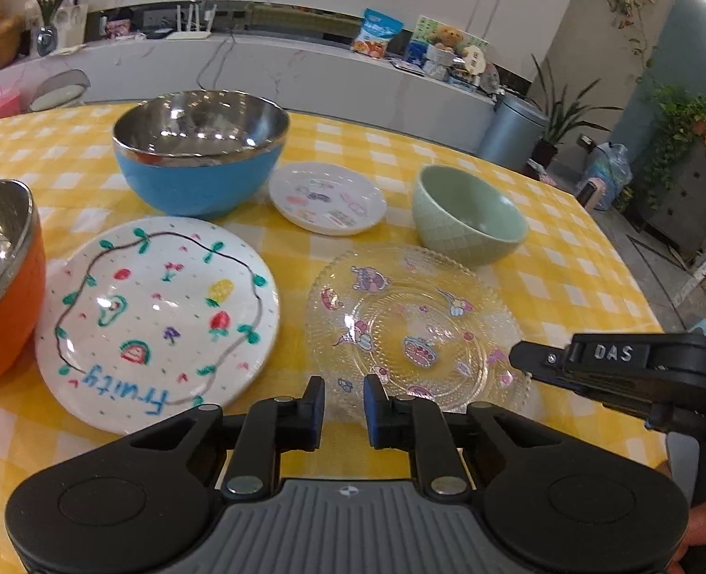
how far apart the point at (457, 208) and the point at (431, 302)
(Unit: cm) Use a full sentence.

The estimated distance from the point at (431, 302) to the point at (457, 208) is 10.9 cm.

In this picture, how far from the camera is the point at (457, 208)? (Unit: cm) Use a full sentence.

Measured from the camera, the point at (457, 208) is 29.0 cm away.

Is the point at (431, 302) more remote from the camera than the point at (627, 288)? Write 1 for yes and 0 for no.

0

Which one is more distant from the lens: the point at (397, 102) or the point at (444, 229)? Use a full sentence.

Of the point at (397, 102) and the point at (444, 229), the more remote from the camera is the point at (397, 102).

